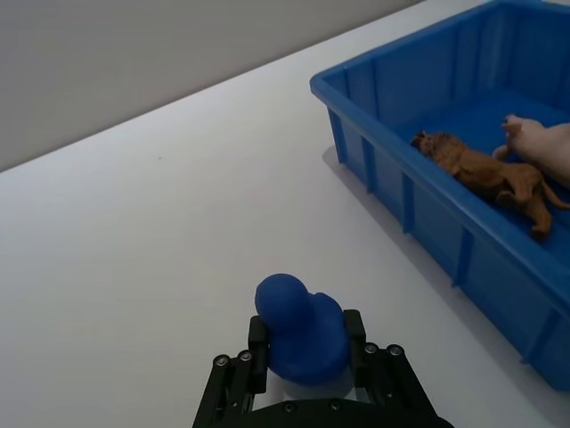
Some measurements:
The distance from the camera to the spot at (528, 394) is 15 cm.
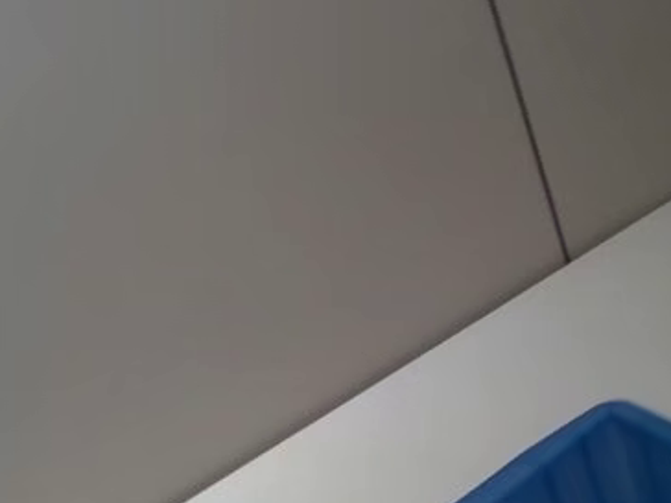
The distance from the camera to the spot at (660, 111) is 63 cm.
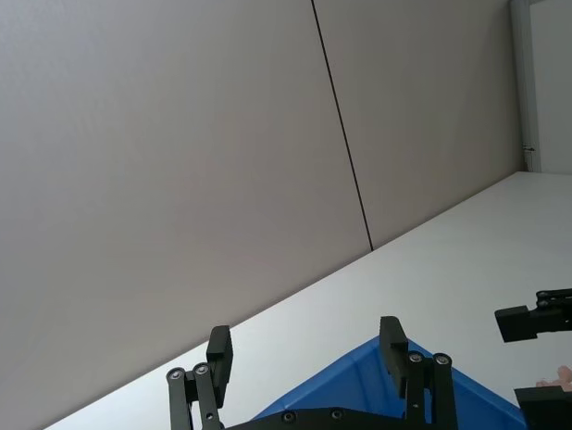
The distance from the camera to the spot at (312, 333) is 48 cm.
